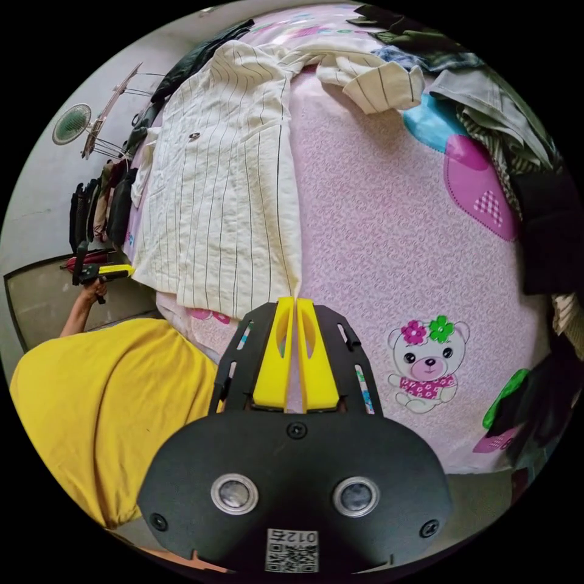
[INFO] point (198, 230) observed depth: 0.232 meters
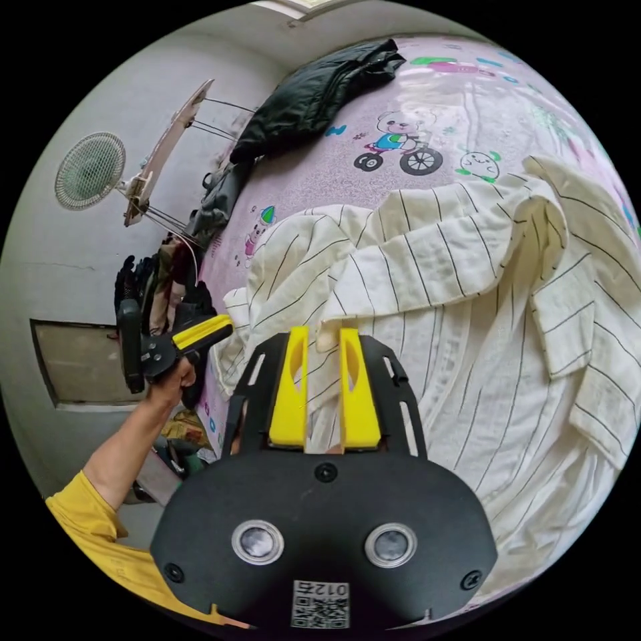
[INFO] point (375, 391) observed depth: 0.076 meters
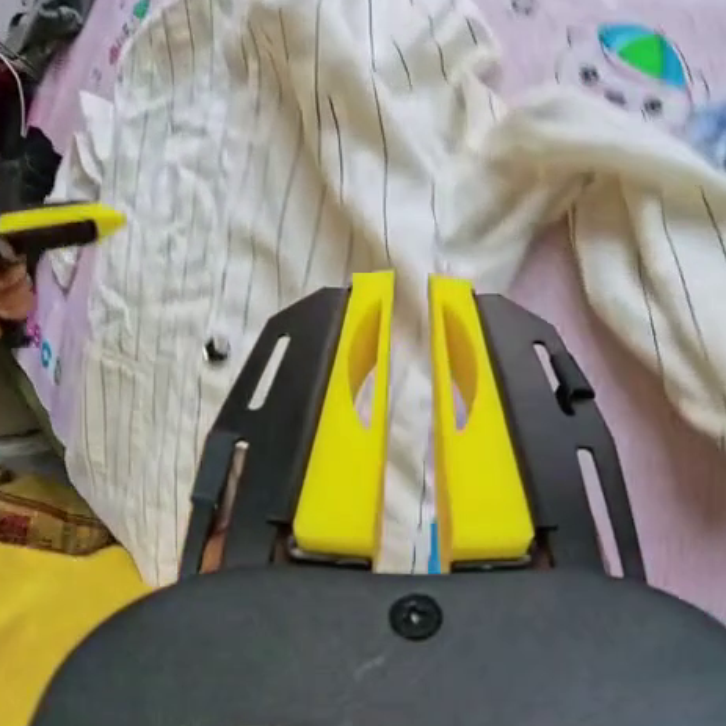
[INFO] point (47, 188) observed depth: 0.533 meters
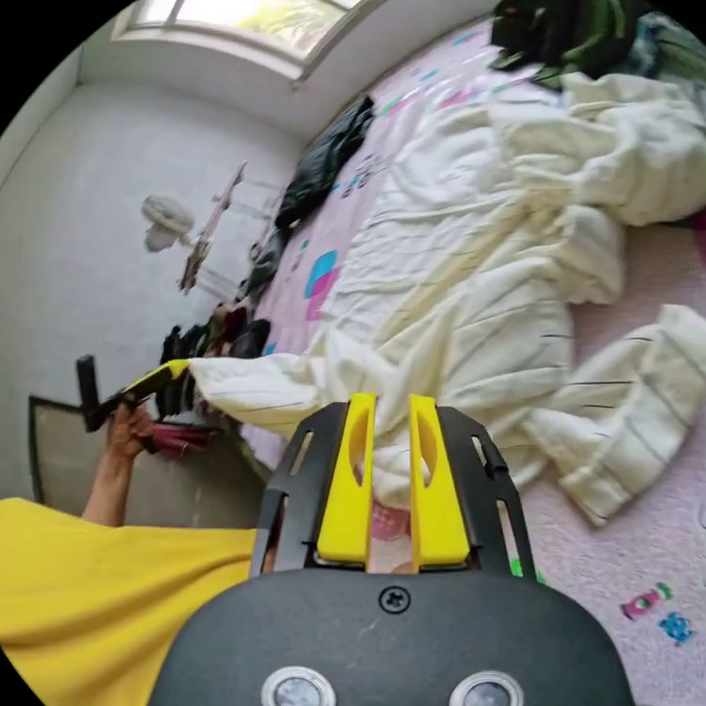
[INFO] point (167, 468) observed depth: 1.339 meters
